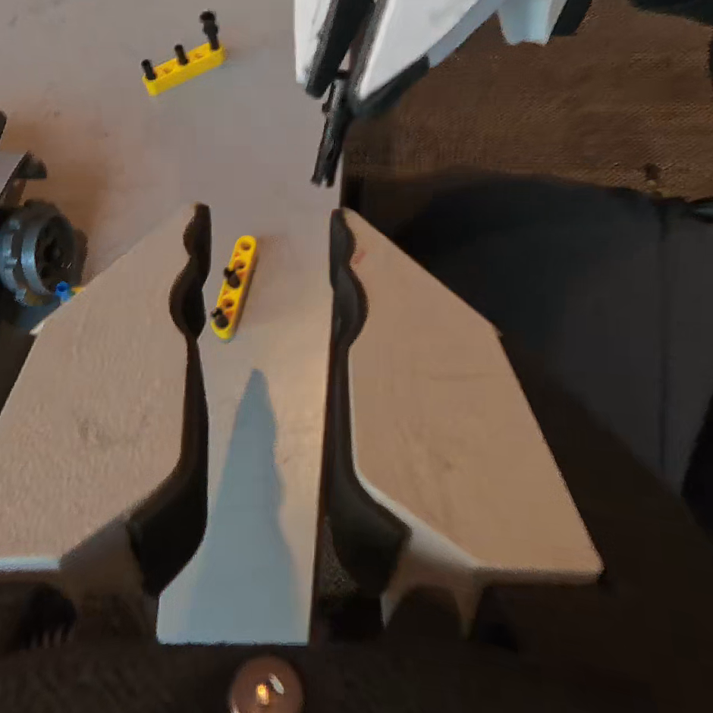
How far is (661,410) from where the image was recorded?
0.305m

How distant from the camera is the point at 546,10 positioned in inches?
5.37

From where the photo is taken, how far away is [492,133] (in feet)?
3.451

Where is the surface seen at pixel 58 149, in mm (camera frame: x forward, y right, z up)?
(247, -134, 95)

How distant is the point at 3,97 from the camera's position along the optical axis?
256mm

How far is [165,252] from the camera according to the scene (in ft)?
0.354

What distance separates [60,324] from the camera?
91 millimetres

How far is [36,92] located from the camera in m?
0.257

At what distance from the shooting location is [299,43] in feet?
0.359

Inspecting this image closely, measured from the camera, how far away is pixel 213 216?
238 millimetres
